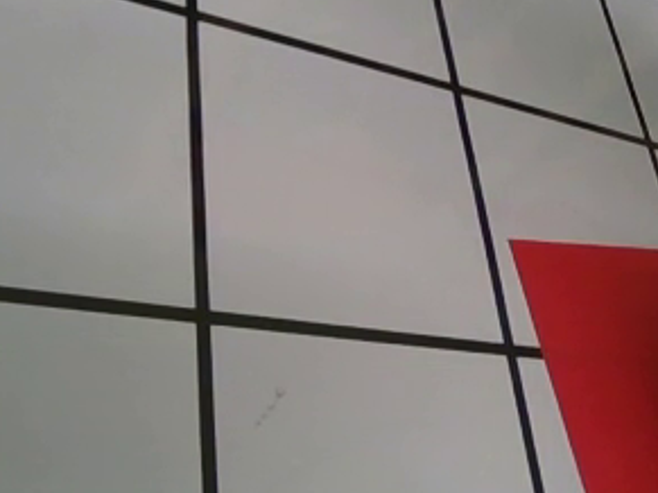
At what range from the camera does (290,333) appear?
0.236 m

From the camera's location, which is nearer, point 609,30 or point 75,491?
point 75,491

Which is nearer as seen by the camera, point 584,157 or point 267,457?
point 267,457

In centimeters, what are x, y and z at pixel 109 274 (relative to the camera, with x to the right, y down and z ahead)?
(-5.3, 0.7, 21.9)

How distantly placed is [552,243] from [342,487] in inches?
4.97

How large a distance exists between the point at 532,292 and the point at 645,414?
55 mm

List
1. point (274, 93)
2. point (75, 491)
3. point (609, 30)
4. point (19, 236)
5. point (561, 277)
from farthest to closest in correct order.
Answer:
point (609, 30) → point (561, 277) → point (274, 93) → point (19, 236) → point (75, 491)

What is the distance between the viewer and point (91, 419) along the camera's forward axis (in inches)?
7.89

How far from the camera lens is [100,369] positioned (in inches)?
8.15

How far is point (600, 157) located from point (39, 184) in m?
0.214

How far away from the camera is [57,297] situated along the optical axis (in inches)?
8.27

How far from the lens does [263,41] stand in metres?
0.282

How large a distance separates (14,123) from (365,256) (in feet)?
0.333

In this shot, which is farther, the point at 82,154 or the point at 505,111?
the point at 505,111

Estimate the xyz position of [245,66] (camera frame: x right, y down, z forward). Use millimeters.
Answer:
(-25, -55, 273)

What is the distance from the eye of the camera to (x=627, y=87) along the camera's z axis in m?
0.376

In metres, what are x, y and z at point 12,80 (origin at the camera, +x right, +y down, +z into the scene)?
(-0.081, -0.043, 0.231)

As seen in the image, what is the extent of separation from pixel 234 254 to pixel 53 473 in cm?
7.4

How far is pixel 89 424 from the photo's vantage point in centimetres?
20.0

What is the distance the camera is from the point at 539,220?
30.7 centimetres

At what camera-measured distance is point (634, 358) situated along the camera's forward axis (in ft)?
0.979

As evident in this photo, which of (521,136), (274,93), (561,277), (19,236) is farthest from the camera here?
(521,136)
